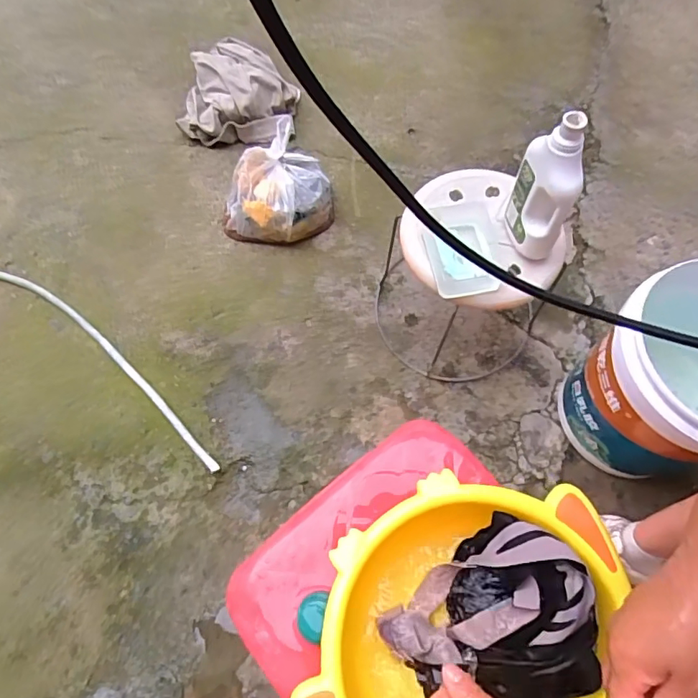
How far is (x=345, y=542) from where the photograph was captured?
437mm

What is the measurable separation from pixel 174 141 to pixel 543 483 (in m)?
1.20

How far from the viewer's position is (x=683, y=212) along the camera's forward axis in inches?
48.68

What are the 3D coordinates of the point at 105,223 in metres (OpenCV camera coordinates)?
(-0.600, -0.309, 1.241)

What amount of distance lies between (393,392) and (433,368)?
0.10 meters

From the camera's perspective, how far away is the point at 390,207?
4.204ft

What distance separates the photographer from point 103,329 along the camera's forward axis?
1.12 meters

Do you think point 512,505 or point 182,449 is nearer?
point 512,505

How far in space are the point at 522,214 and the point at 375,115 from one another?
2.590 feet

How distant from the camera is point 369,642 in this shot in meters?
0.46

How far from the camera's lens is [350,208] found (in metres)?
1.28

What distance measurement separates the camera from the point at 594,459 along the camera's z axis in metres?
0.99

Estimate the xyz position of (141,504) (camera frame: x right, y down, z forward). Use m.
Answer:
(-0.406, 0.303, 0.982)

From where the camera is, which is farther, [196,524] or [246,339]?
[246,339]

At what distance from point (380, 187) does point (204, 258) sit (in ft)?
1.57

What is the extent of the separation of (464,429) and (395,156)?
0.76m

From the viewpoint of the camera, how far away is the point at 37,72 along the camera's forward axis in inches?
56.01

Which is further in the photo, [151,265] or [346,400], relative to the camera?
[151,265]

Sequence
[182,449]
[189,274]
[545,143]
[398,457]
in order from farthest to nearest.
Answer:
1. [189,274]
2. [182,449]
3. [545,143]
4. [398,457]

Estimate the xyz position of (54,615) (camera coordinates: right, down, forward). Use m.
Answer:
(-0.524, 0.476, 0.897)

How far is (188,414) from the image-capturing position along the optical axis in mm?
1040

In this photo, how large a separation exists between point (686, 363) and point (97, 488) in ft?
3.82

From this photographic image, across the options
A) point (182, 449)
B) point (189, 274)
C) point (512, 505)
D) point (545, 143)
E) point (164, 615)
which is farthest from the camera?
point (189, 274)
